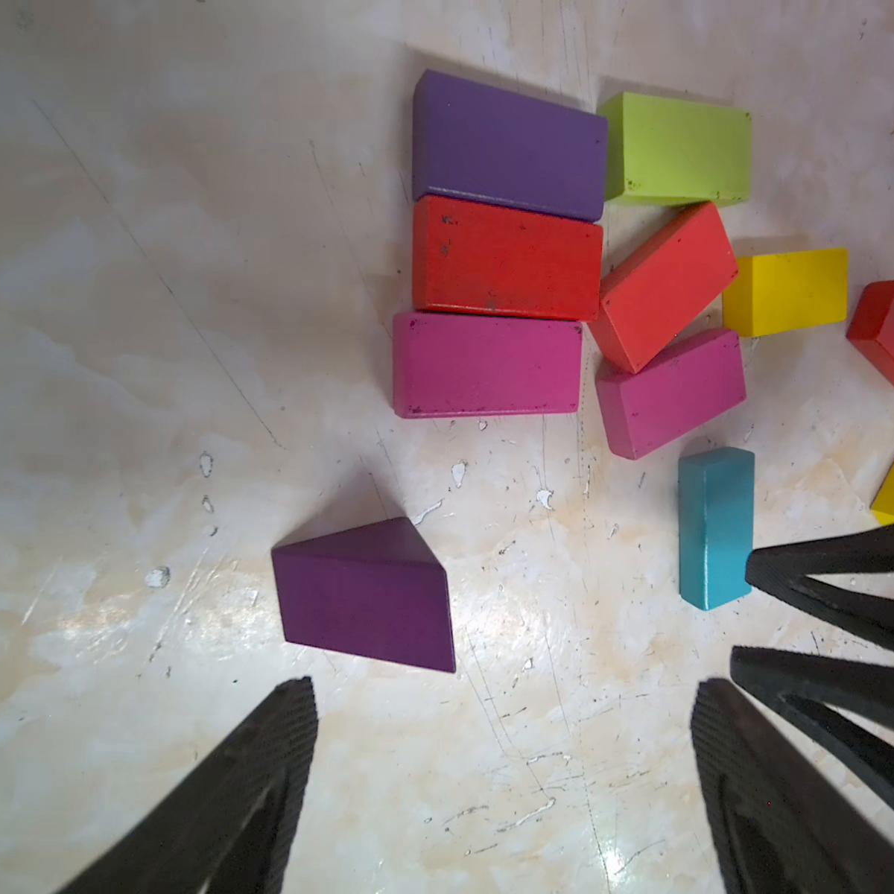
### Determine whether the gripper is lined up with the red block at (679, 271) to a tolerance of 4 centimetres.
No.

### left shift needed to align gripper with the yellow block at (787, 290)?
No.

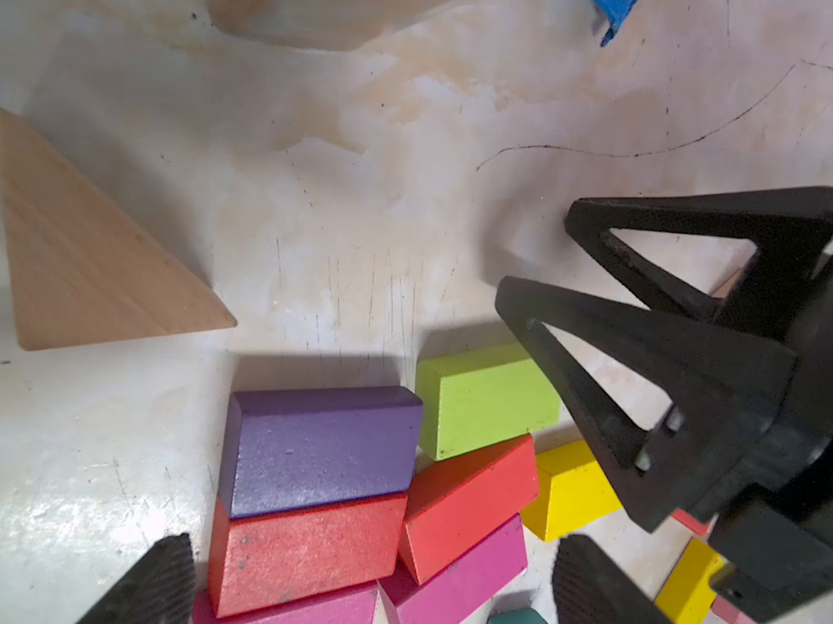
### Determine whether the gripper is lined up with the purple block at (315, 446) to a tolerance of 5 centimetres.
Yes.

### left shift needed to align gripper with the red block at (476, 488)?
No.

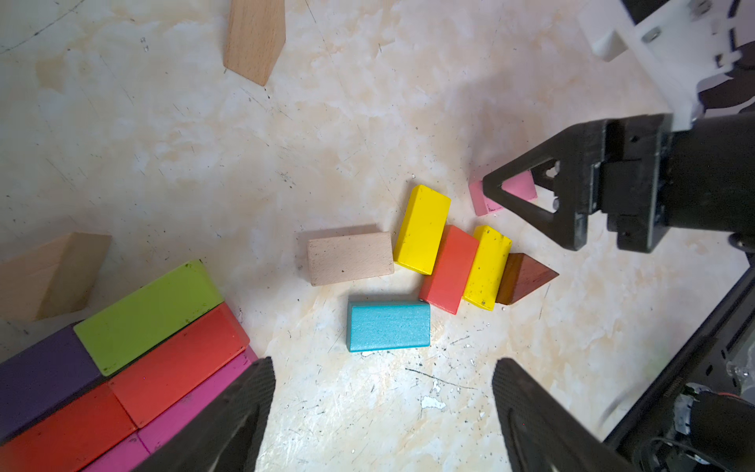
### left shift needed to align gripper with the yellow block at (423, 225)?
No.

